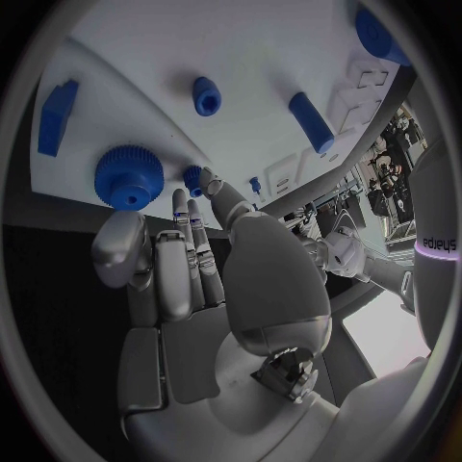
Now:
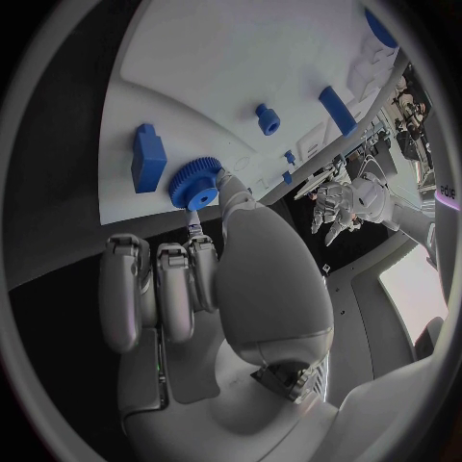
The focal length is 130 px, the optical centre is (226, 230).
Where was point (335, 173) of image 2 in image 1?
[305, 221]
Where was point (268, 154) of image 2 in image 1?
[226, 171]
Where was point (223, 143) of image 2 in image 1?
[163, 134]
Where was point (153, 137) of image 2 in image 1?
[68, 92]
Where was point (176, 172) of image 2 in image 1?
[104, 154]
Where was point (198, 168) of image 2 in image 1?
[126, 155]
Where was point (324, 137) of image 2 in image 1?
[297, 174]
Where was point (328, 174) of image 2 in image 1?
[299, 221]
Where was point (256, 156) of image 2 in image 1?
[211, 169]
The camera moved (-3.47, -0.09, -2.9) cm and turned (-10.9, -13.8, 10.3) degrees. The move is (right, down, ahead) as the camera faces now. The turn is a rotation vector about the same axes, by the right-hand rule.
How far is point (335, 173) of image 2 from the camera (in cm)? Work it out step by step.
Match in image 1: (305, 221)
Lens distortion: too large to triangulate
Depth ~ 115.1 cm
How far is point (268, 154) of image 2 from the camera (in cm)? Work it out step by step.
Match in image 1: (226, 171)
Lens distortion: too large to triangulate
Depth ~ 15.9 cm
